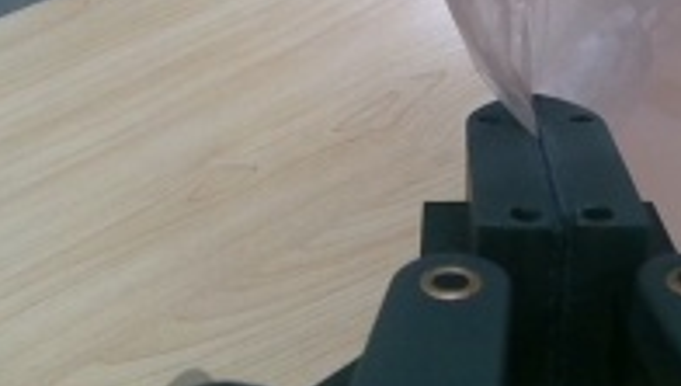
Q: Which of the two, point 460,283 or point 356,154, is further from the camera?
A: Point 356,154.
Q: Looking at this photo, what's the depth of point 630,60? I need it in cm.
A: ~12.0 centimeters.
Q: In terms of distance from the camera, does point 578,300 exceed point 126,224? Reply YES or NO.
A: NO.
Q: How far is point 192,50 from where the picture was taken? I need it in cm.
A: ~39.8 centimeters.
Q: Measure point 578,300 to point 356,154, straight line. I need it in cm.
A: ~26.1 centimeters.
Q: Estimate how far point 126,224 lies from point 192,50 in the physical scene. I need it in cm.
A: ~10.8 centimeters.
